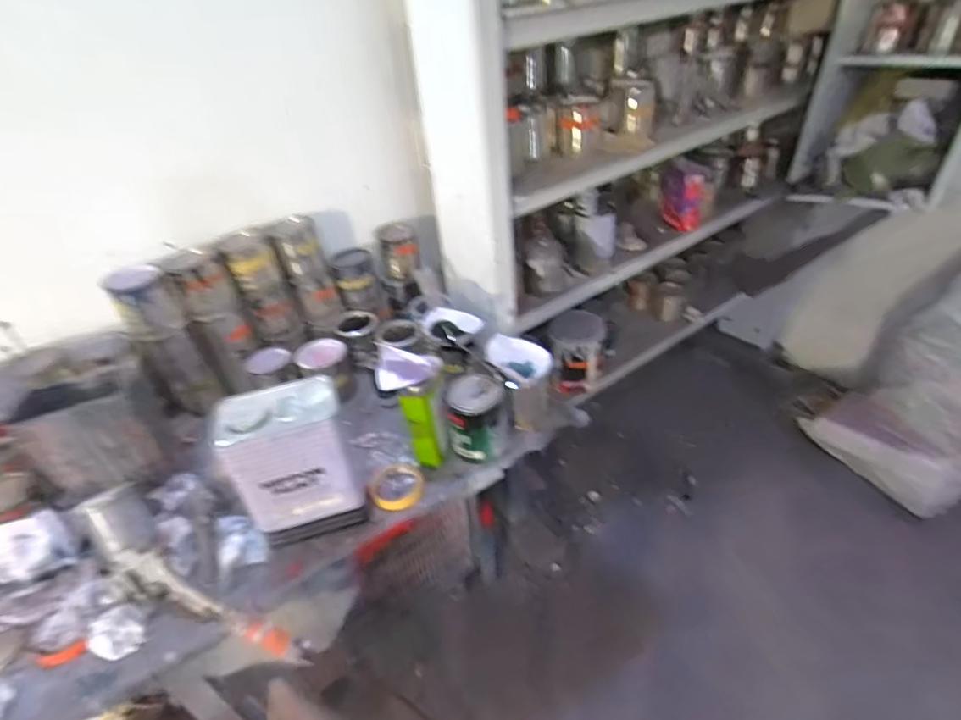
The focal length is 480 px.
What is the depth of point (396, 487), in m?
0.85
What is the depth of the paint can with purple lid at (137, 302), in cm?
94.9
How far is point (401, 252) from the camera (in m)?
1.14
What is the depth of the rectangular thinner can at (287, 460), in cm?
75.6
